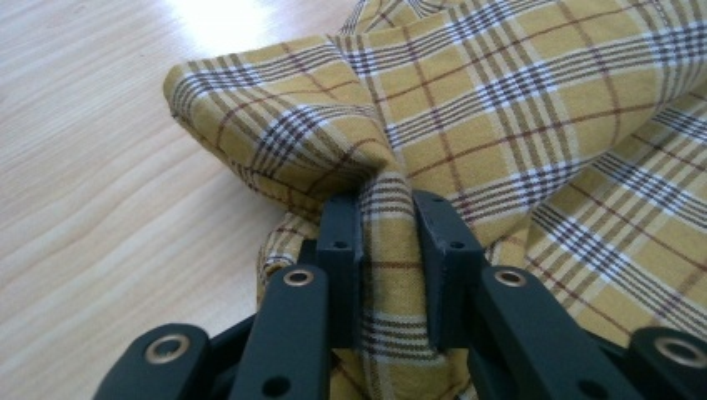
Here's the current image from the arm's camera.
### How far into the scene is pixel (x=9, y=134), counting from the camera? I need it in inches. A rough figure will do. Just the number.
7

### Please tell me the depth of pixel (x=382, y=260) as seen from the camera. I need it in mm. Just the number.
84

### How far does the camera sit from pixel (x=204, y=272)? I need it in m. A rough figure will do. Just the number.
0.12

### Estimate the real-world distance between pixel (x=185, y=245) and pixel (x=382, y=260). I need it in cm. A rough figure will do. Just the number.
8

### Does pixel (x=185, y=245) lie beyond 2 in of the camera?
Yes.

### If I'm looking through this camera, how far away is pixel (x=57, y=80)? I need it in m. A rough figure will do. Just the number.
0.20

